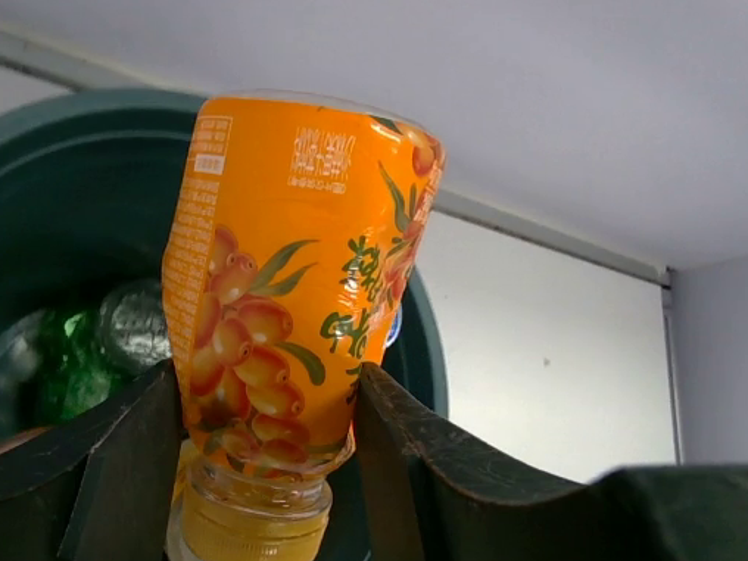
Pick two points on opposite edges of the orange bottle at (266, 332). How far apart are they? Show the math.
Physical size: about 4.8 cm
Edges: (164, 302), (363, 361)
Size in pixels = sqrt((363 - 164)^2 + (361 - 302)^2) = 208 px
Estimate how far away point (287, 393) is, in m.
0.123
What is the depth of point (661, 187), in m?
0.606
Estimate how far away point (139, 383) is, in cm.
12.4
